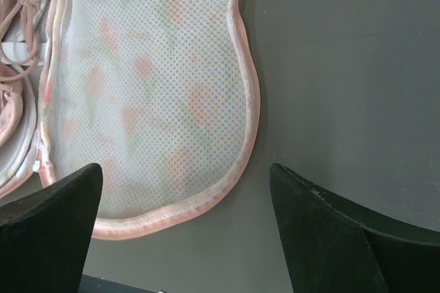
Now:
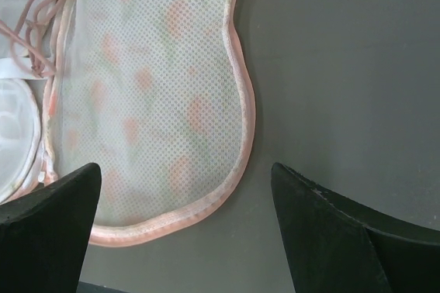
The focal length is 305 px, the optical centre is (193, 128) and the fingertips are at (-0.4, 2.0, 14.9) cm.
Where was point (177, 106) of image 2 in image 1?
[178, 95]
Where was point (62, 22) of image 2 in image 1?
[58, 6]
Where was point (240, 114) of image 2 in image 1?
[244, 104]
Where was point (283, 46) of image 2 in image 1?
[290, 33]
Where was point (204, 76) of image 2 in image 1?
[207, 64]
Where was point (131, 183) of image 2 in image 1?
[129, 174]
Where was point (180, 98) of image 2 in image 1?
[181, 87]
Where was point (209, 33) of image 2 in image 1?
[212, 19]
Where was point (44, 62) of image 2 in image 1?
[40, 47]
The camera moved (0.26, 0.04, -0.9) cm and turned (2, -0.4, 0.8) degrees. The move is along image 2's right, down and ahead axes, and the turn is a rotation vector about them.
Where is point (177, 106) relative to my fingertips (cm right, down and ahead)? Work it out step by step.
Same point in image 1: (178, 95)
Lens distortion: small
Corrected for the turn = (178, 95) rotated by (-2, 0.4, -0.8) degrees = (180, 106)
Shift in x = 180 - 177 = 3 px, too small to triangulate
Depth by eye: about 23.3 cm
Right of the camera = (x - centre x) * depth / focal length = (177 - 193) * 23.3 / 305 = -1.2 cm
Down from the camera = (y - centre y) * depth / focal length = (106 - 128) * 23.3 / 305 = -1.7 cm
Offset = (right, down, depth) - fingertips = (-1.2, -1.7, 23.3) - (-0.4, 2.0, 14.9) = (-0.8, -3.7, 8.4) cm
Between the fingers? no
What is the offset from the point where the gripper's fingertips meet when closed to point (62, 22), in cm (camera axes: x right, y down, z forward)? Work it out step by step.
Same point in image 1: (58, 6)
Lens distortion: small
Corrected for the turn = (58, 6) rotated by (-2, 0.4, -0.8) degrees = (61, 20)
Shift in y = 20 - 22 = -2 px, too small to triangulate
Depth by eye: about 29.4 cm
Right of the camera = (x - centre x) * depth / focal length = (62 - 193) * 29.4 / 305 = -12.6 cm
Down from the camera = (y - centre y) * depth / focal length = (22 - 128) * 29.4 / 305 = -10.2 cm
Offset = (right, down, depth) - fingertips = (-12.6, -10.2, 29.4) - (-0.4, 2.0, 14.9) = (-12.2, -12.2, 14.5) cm
Between the fingers? no
